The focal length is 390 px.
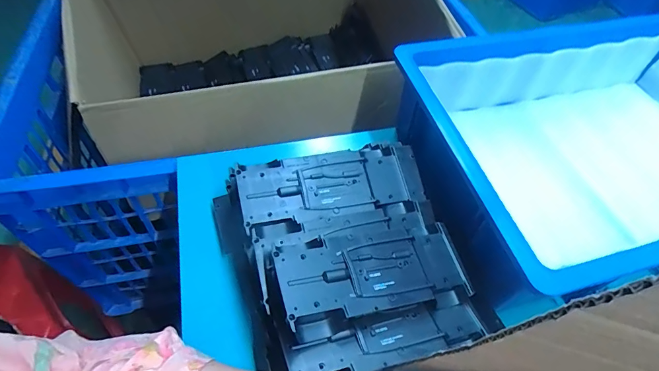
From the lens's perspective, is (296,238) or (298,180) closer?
(296,238)

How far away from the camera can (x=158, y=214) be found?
60.4 centimetres

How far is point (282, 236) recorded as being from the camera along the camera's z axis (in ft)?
1.113

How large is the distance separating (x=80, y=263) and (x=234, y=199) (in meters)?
0.400

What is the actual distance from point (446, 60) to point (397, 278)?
27.1 centimetres

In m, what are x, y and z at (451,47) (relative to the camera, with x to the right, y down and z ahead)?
(0.143, -0.161, 0.451)

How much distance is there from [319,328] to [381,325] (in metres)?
0.054

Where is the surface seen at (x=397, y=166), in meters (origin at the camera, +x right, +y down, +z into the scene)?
(0.073, -0.021, 0.418)

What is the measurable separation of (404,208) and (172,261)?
1.644ft

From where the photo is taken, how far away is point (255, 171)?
36.9 centimetres

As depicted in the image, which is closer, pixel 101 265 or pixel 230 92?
pixel 230 92

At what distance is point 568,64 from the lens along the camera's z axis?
524 millimetres

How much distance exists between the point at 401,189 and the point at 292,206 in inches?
4.72

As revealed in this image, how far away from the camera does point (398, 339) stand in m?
0.310

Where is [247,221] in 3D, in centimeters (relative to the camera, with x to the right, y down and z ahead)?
(-7.4, 3.3, 34.9)

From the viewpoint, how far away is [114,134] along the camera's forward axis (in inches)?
20.91

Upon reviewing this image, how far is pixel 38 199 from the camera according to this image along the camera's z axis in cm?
49.6

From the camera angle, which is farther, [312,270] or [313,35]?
[313,35]

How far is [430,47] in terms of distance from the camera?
1.459 ft

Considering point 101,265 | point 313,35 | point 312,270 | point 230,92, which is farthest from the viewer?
point 313,35

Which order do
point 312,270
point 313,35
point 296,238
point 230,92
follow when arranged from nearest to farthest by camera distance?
1. point 312,270
2. point 296,238
3. point 230,92
4. point 313,35

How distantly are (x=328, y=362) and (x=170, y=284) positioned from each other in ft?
1.925

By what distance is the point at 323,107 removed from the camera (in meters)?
0.545
